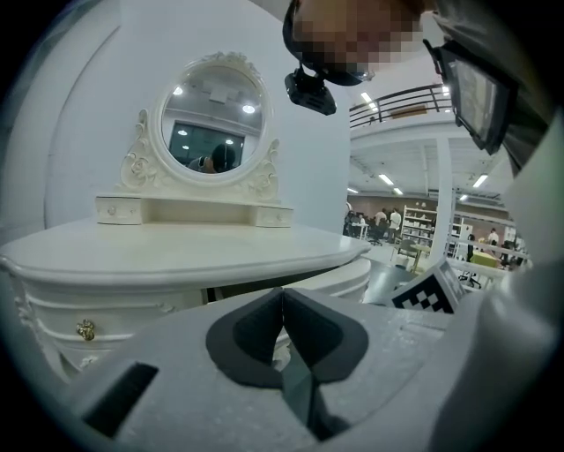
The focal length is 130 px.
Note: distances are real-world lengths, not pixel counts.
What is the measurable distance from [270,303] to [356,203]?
6.26 metres

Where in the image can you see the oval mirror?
[212,132]

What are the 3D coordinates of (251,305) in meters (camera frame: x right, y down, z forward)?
(-0.020, 0.053, 0.076)

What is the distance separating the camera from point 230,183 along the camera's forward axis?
1.642 feet

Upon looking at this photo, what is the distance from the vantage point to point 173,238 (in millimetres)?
233

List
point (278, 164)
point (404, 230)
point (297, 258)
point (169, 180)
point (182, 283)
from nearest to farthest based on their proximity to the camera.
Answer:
point (182, 283) < point (297, 258) < point (169, 180) < point (278, 164) < point (404, 230)

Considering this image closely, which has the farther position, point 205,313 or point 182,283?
point 182,283

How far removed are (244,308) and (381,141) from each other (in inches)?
146.78

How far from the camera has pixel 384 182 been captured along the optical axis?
4.30m

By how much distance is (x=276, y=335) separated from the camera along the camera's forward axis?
8.9cm

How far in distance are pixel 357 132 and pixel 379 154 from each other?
38.00 inches

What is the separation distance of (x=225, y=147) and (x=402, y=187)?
629.2 centimetres

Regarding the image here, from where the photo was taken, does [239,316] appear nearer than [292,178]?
Yes

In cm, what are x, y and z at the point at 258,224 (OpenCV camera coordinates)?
(-8.9, 0.4, 48.7)

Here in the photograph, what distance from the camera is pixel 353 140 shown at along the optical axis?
2884 millimetres

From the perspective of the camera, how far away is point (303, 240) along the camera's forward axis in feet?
1.17

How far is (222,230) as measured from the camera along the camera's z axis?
0.36 meters

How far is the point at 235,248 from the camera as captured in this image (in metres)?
0.24
